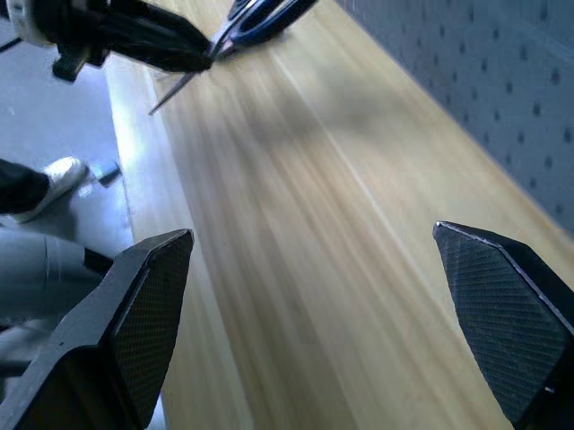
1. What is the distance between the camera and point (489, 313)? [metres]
0.078 metres
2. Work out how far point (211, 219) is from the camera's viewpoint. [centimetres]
28.6 centimetres
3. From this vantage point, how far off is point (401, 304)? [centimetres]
22.3 centimetres
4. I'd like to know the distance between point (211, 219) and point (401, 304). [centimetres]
15.6 centimetres
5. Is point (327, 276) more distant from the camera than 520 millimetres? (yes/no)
no
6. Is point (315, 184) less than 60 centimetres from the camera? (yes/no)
yes
